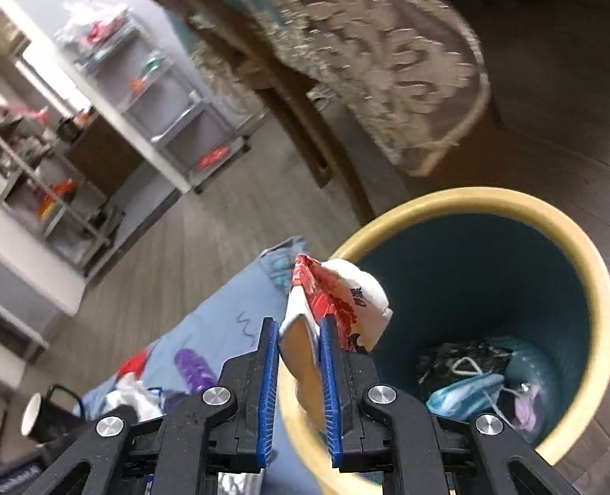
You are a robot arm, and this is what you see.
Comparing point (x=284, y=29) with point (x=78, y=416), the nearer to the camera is point (x=284, y=29).
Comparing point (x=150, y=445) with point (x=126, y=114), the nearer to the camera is point (x=150, y=445).
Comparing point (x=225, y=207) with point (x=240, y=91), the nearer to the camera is point (x=240, y=91).
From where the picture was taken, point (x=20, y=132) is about 1.990 m away.
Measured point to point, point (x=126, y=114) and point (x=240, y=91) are 0.890 m apart.
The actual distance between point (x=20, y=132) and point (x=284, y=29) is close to 2.888 m.
